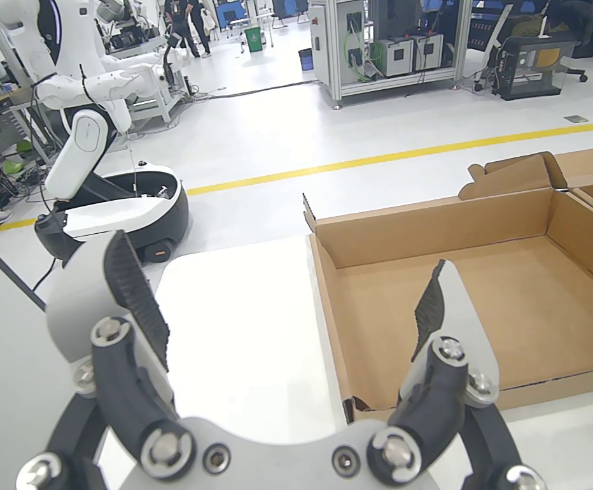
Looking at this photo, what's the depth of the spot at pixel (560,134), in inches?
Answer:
78.2
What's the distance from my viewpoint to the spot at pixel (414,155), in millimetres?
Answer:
2030
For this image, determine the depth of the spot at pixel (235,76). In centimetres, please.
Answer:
430.9
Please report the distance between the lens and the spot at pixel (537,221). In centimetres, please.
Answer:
40.3
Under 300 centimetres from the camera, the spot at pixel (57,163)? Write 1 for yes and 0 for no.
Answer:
1
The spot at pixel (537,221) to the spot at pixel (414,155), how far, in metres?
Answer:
1.780
